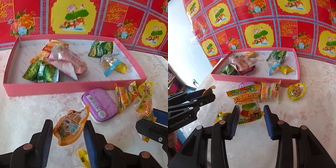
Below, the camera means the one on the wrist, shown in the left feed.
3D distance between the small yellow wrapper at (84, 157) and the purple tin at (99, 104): 9 cm
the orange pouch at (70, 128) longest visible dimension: 4 cm
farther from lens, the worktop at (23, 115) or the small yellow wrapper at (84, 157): The worktop
